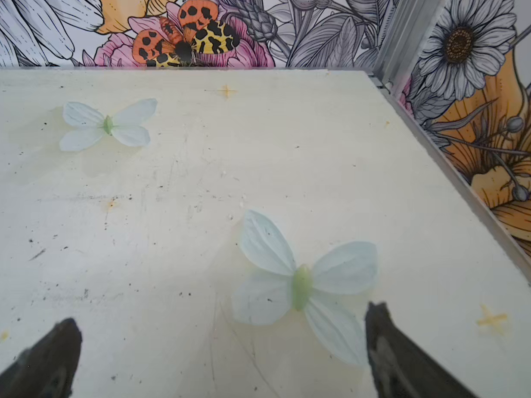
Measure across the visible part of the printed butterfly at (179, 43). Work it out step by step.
Physical size ≈ 12.1 cm
Edges: (146, 64), (217, 20)
Apparent size = √((217 − 146)² + (64 − 20)²) = 84 px
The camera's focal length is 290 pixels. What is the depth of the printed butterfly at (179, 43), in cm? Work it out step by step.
Depth = focal length × physical size / apparent size = 290 × 12.1 / 84 = 41.8 cm
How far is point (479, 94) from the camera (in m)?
0.323
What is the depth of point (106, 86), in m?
0.359
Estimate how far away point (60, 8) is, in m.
0.374
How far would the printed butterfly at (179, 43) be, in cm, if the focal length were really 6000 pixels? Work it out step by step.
Depth = focal length × physical size / apparent size = 6000 × 12.1 / 84 = 864.3 cm
